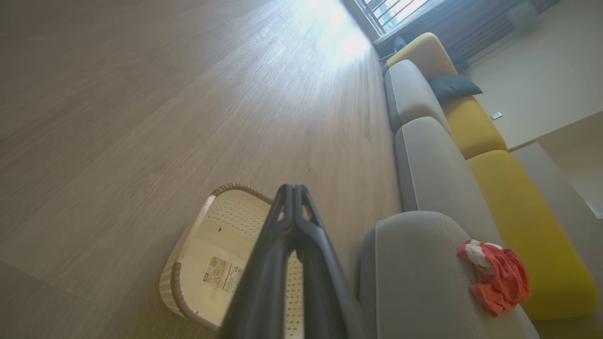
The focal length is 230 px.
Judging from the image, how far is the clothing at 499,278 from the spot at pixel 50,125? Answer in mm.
It's about 993mm.
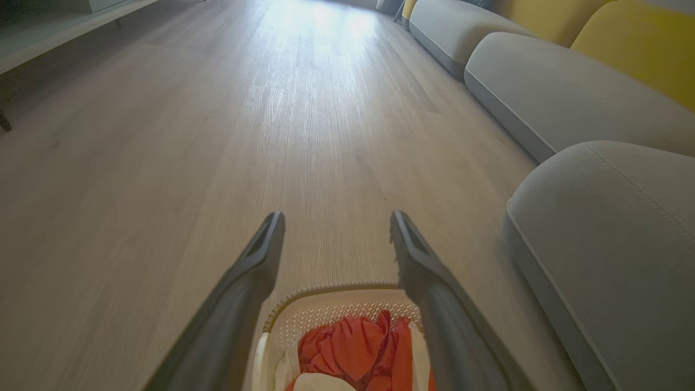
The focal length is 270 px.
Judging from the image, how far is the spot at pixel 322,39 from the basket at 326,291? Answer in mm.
It's about 1874mm.
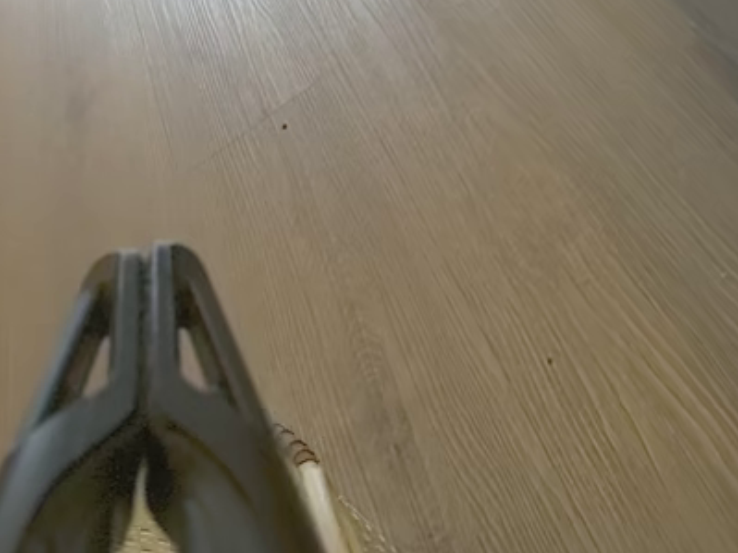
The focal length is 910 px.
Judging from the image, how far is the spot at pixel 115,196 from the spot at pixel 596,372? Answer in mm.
It's about 498mm.
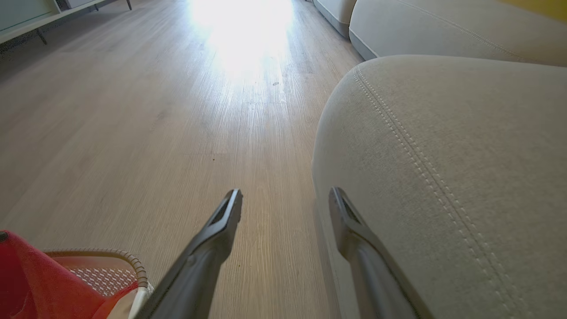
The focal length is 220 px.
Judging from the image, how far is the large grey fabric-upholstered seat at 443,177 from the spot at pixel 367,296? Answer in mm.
It's about 145mm.
